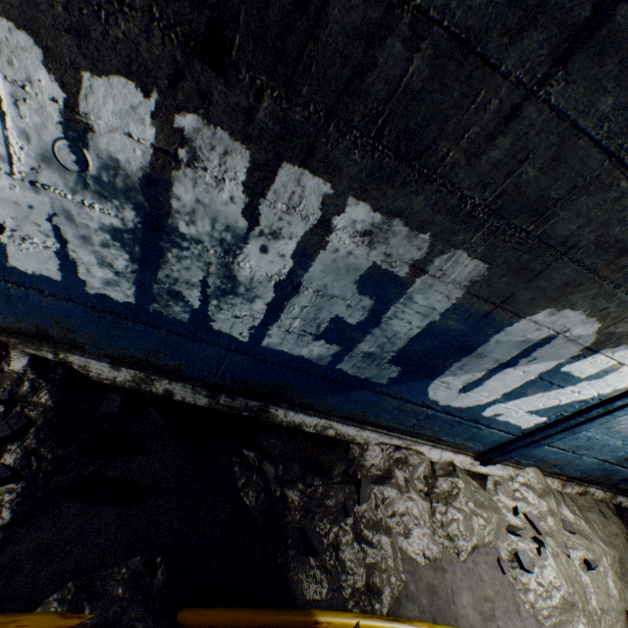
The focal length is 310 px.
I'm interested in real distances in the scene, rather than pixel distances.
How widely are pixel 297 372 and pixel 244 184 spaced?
1221 mm

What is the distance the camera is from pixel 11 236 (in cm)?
135

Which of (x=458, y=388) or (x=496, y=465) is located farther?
(x=496, y=465)

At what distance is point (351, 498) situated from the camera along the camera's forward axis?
215 cm

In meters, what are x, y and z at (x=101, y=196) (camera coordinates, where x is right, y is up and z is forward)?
(-0.82, 0.45, 1.21)

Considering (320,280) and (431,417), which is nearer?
(320,280)

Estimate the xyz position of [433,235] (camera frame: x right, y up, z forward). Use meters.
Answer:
(0.49, 0.32, 1.29)

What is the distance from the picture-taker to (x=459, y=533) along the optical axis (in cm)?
241

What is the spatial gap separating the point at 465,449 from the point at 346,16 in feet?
10.2

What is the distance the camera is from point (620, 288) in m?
1.47

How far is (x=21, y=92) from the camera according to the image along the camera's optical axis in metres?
0.97

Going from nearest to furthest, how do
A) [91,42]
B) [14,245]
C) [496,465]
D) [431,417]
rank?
[91,42]
[14,245]
[431,417]
[496,465]

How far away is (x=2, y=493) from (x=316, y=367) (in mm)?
1618

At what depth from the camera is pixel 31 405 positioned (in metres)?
1.68

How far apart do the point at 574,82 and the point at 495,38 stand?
277 millimetres

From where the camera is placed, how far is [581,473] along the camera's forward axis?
125 inches

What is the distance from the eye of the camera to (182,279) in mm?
1491

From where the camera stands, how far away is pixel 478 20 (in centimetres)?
81

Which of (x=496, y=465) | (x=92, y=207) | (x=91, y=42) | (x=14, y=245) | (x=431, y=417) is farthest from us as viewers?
(x=496, y=465)

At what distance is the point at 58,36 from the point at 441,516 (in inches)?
128

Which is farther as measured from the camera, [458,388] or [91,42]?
[458,388]

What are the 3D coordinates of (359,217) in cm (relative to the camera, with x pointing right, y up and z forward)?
(18, 38, 124)

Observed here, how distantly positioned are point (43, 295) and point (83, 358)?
501 mm
